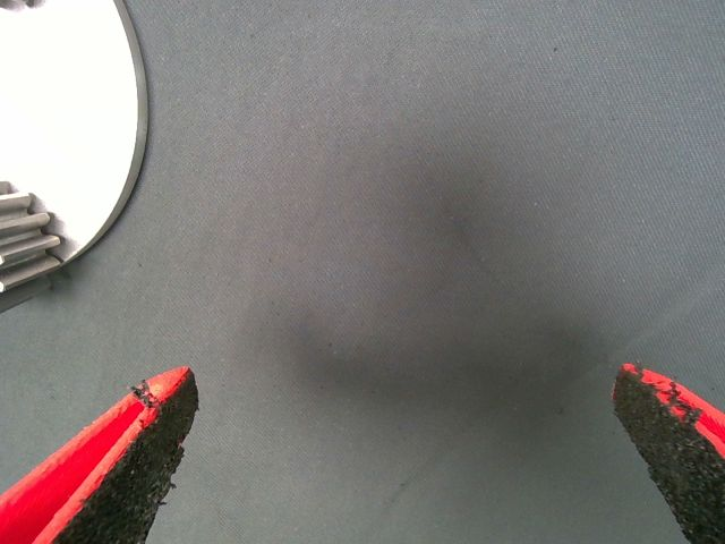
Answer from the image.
Pixel column 151, row 324 has a depth from the camera of 168 mm.
The camera is separated from pixel column 535, row 323 by 168 mm.
The camera is separated from pixel column 468, row 312 by 166 mm.
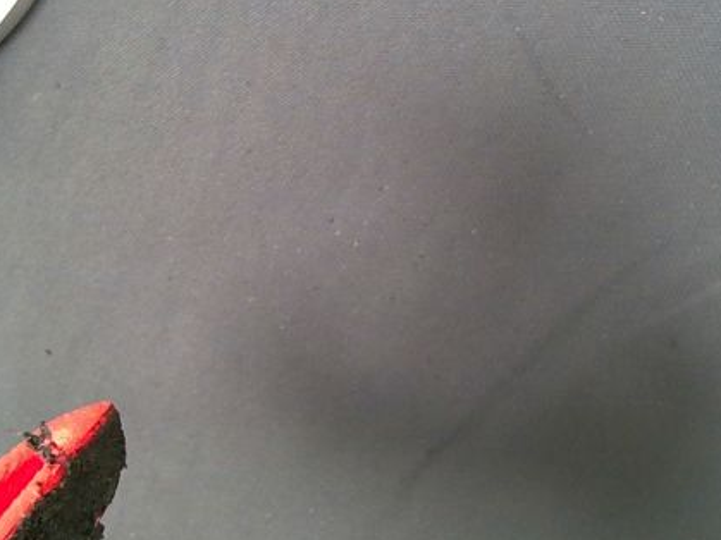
Pixel column 628, row 370 has a depth from the camera of 185 mm.
The camera is separated from pixel column 109, row 308 by 187 mm.
The camera is separated from pixel column 296, row 203 by 175 mm.
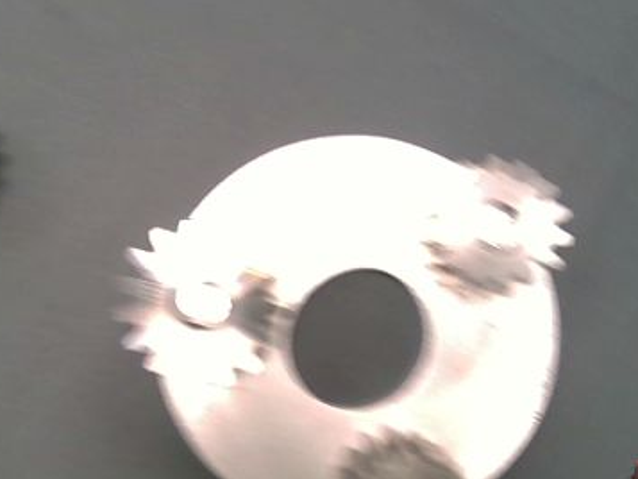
Pixel column 399, row 34 has a depth from the camera of 256 mm.
The camera is separated from pixel column 319, row 134 by 251 mm.
The camera is separated from pixel column 624, row 388 by 266 mm.
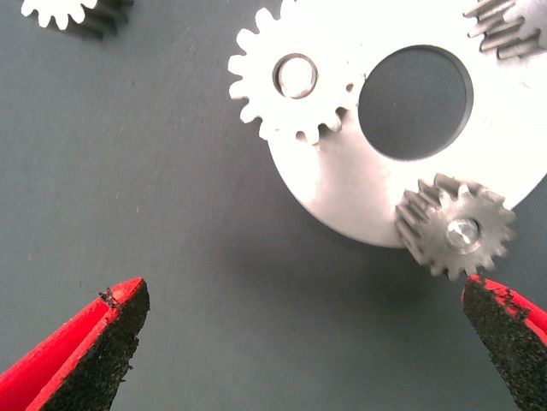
Pixel column 17, row 240 has a depth from the camera of 191 mm.
The camera is separated from pixel column 45, row 224 by 186 mm.
The camera is separated from pixel column 44, row 43 by 155 mm.
